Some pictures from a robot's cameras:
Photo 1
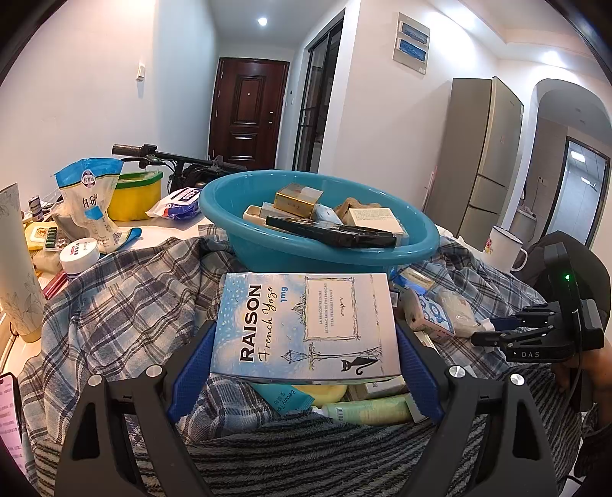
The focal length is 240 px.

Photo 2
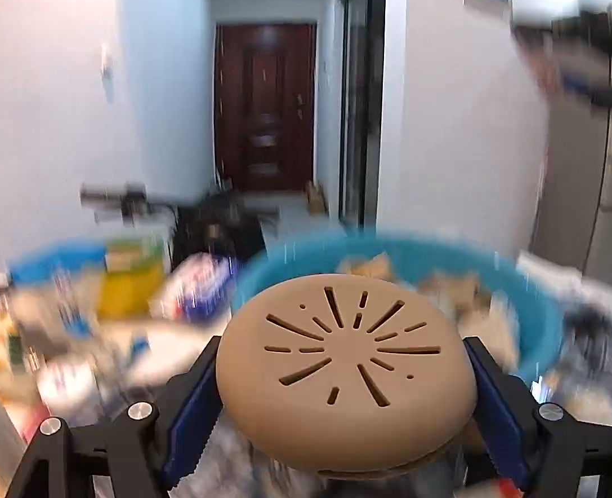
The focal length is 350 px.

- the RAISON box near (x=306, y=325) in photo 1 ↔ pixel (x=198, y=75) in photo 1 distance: 117 in
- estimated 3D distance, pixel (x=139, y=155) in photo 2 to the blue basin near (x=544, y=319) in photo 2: 68 in
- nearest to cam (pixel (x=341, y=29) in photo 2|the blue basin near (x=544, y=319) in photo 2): the blue basin near (x=544, y=319) in photo 2
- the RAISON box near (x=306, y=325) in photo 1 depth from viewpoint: 4 in
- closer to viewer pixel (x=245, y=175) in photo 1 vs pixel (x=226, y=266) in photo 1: pixel (x=226, y=266) in photo 1
